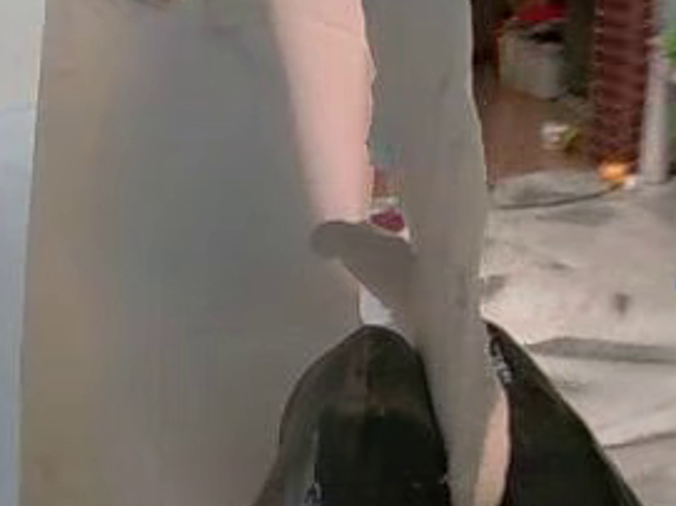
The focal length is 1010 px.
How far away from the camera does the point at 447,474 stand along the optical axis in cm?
6.6

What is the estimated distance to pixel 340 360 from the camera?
76 millimetres

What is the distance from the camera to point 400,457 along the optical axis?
0.066m

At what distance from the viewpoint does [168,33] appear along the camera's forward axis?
5.39 inches
